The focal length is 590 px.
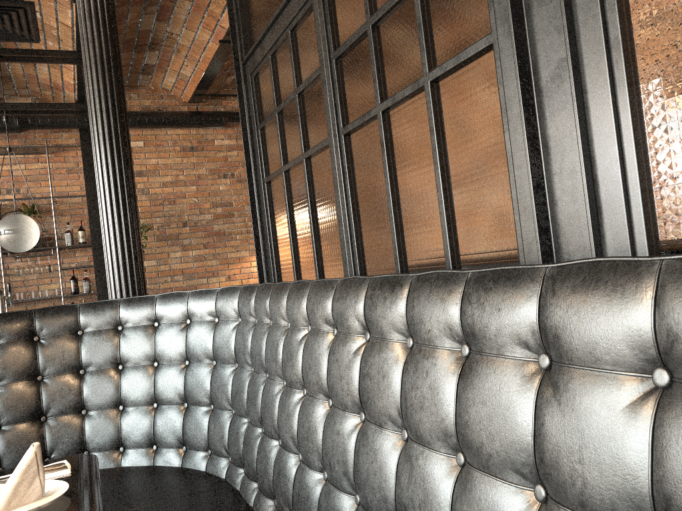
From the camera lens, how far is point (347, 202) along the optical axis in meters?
2.36

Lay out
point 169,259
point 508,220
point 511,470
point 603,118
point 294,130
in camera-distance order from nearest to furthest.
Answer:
1. point 511,470
2. point 603,118
3. point 508,220
4. point 294,130
5. point 169,259

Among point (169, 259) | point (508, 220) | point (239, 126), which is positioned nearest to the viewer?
point (508, 220)

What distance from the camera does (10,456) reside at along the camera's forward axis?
8.02 feet

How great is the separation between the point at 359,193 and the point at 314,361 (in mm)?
939

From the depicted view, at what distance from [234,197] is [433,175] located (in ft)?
19.6

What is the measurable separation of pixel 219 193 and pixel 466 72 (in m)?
6.15

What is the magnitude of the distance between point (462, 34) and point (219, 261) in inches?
241

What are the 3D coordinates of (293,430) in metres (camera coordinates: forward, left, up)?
(1.62, 0.13, -0.48)

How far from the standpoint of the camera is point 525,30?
4.55 ft

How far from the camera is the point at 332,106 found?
238 centimetres

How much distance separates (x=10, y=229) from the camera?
16.3 ft

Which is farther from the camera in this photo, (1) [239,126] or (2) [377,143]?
(1) [239,126]

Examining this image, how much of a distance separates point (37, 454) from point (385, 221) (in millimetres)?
1284

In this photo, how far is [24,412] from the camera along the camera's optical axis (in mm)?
2502

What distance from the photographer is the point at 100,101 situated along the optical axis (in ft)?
10.5

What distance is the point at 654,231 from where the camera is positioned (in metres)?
1.14

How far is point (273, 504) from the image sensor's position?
1.76 m

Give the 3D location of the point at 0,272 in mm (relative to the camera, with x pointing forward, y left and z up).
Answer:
(6796, 3912, -195)

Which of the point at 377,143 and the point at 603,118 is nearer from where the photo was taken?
the point at 603,118

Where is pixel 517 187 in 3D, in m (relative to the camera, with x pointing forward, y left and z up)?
(1.44, -0.43, 0.16)

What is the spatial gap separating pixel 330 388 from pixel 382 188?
2.99ft

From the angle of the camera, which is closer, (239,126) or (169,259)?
(169,259)
